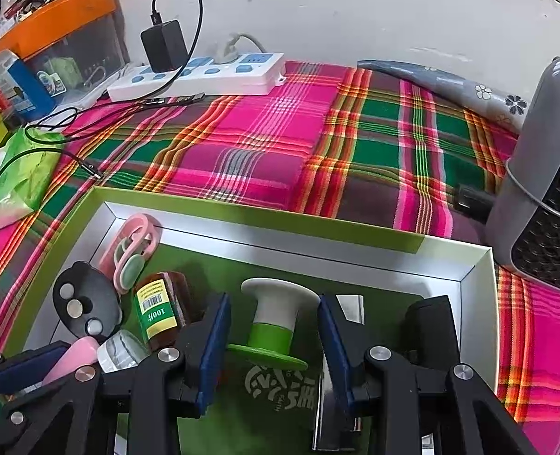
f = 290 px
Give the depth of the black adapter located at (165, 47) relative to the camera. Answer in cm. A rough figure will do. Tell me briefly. It's roughly 28 cm from the lens.
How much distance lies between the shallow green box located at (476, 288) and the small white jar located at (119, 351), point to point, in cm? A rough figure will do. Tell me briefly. Roughly 17 cm.
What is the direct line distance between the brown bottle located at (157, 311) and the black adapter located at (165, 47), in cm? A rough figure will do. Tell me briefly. 32 cm or so.
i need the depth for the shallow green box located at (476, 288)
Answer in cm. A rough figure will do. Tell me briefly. The depth is 11 cm.
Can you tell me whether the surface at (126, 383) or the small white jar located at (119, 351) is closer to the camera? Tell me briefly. It looks like the surface at (126, 383) is nearer.
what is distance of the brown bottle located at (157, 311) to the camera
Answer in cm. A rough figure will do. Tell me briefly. 11 cm or so.
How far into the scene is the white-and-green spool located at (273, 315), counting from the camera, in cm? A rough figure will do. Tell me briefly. 11 cm.
